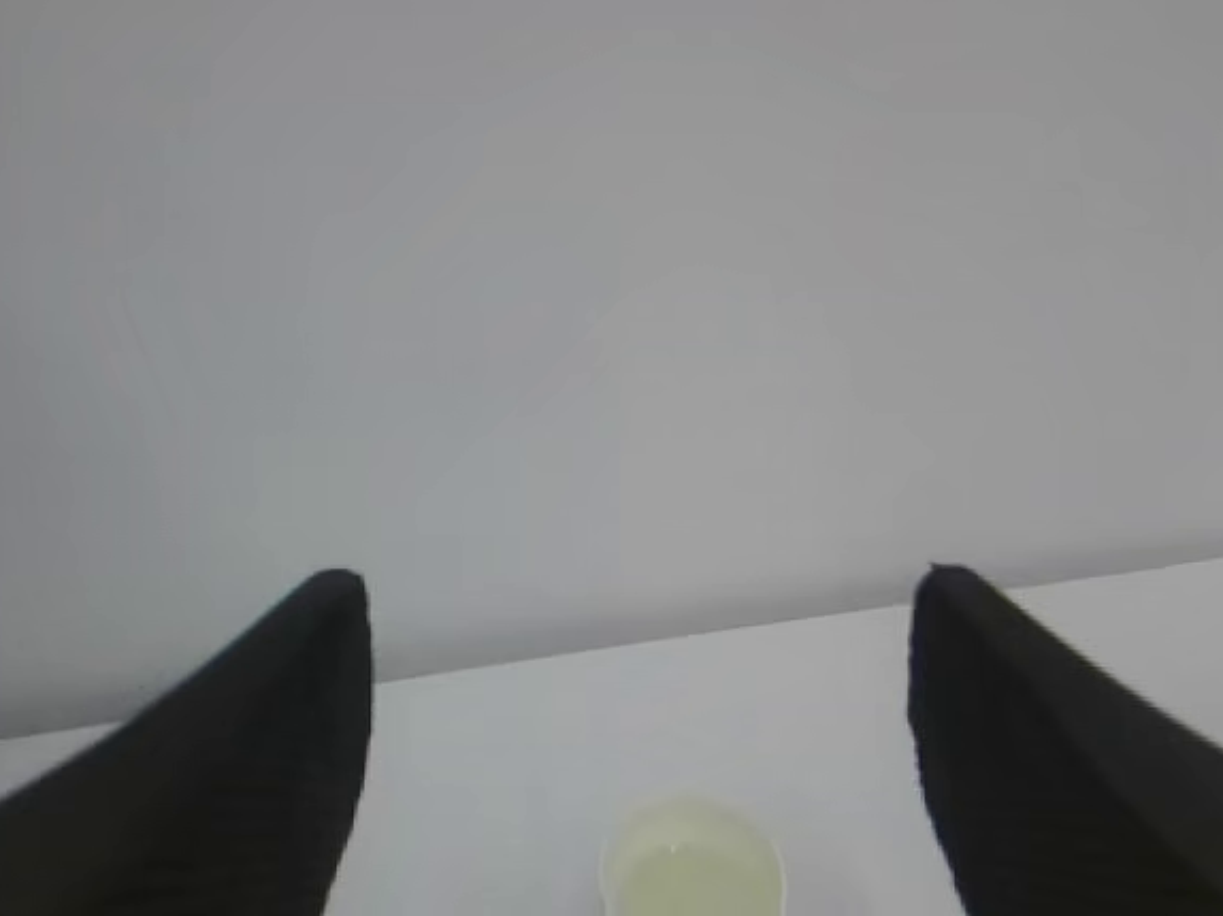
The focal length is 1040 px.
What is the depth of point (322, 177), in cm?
47.3
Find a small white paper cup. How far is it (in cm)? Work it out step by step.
Location: (689, 878)
Opposite edges: (606, 856), (778, 856)
Size in the image = 778 - 606 = 172 px
Actual size: about 6.3 cm
Depth = focal length * actual size / size in the image = 1040 * 6.3 / 172 = 38.1 cm
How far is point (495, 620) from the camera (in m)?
0.634
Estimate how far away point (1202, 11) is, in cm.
48.7
